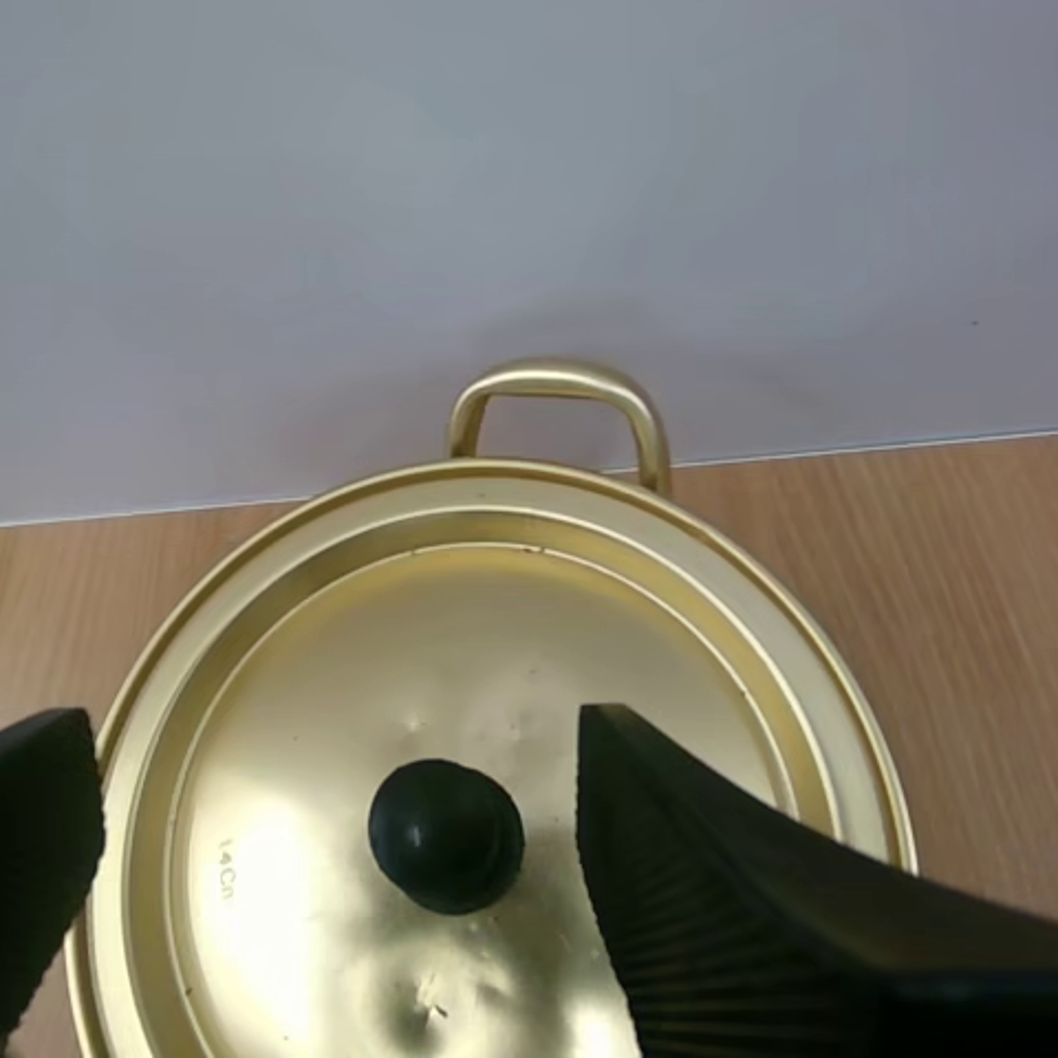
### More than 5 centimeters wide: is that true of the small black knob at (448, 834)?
no

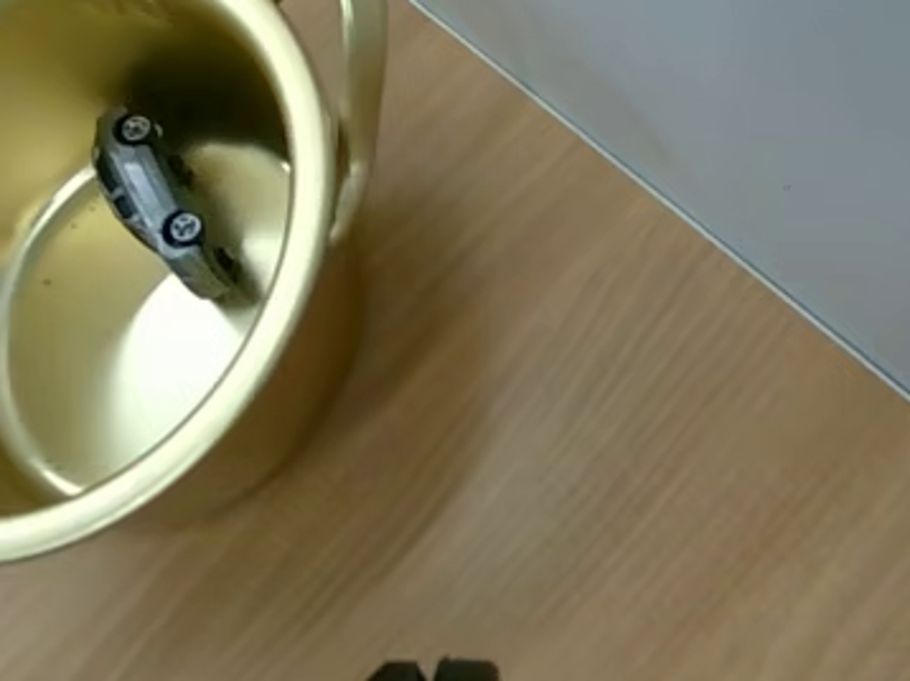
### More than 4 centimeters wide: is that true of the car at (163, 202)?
no

